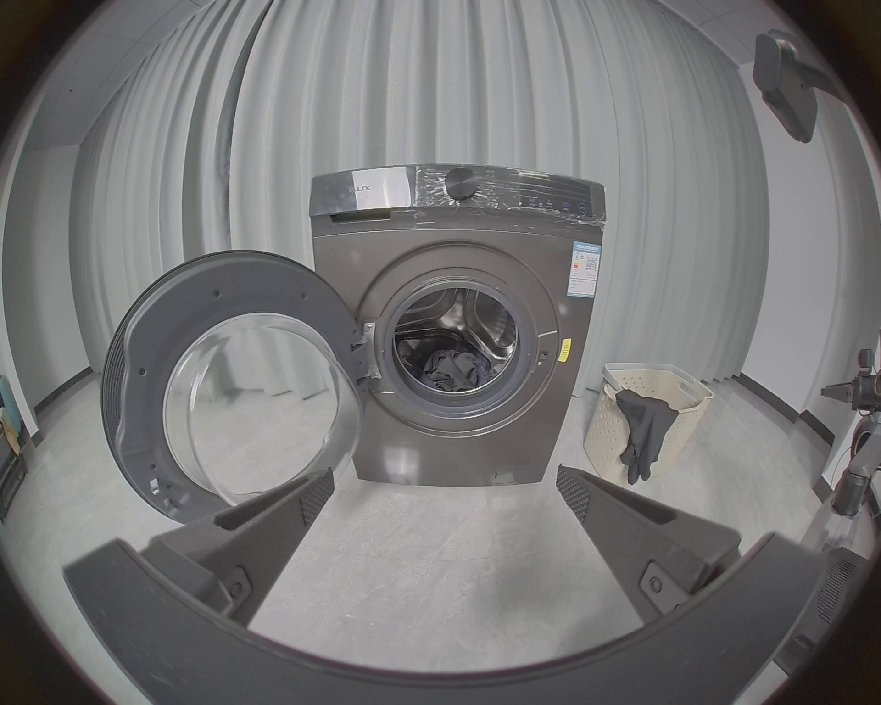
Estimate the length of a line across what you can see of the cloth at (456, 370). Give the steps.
Actual size ≈ 11.6 cm
Edge pixels: (453, 391), (460, 351)
Size in the image = √((460 − 453)² + (391 − 351)²) = 41 px
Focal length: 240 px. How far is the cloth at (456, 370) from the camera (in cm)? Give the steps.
Distance = focal length × actual size / size in the image = 240 × 11.6 / 41 = 67.9 cm
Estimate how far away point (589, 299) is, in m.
0.45
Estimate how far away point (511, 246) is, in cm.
41.2
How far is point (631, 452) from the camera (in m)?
0.53
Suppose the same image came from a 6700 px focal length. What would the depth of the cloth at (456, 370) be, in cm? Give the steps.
Distance = focal length × actual size / size in the image = 6700 × 11.6 / 41 = 1895.6 cm
